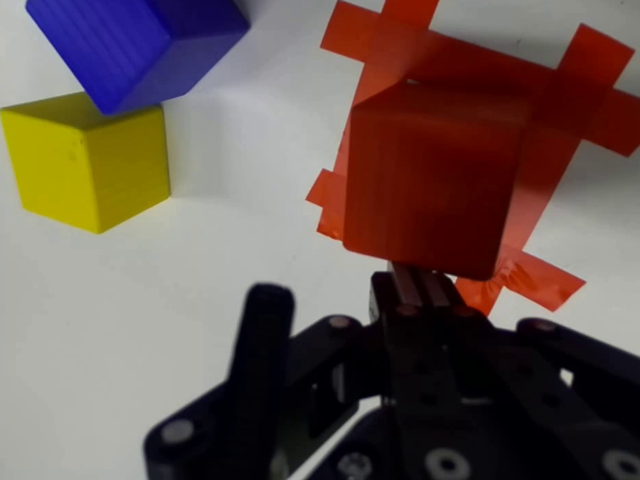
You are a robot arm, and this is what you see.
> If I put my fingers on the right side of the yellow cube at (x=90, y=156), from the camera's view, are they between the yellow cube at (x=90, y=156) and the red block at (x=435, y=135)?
yes
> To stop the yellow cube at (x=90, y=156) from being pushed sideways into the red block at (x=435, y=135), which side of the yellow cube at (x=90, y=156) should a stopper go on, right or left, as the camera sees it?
right
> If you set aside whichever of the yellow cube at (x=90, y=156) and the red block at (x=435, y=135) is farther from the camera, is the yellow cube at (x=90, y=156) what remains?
no
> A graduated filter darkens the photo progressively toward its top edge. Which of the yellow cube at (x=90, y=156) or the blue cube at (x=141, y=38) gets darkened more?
the blue cube
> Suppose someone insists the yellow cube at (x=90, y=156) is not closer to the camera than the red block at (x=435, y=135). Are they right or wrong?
right
